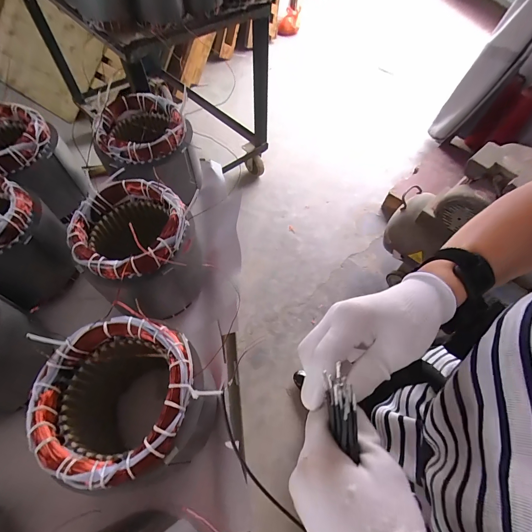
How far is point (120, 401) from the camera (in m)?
0.265
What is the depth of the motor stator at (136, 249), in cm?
41.4
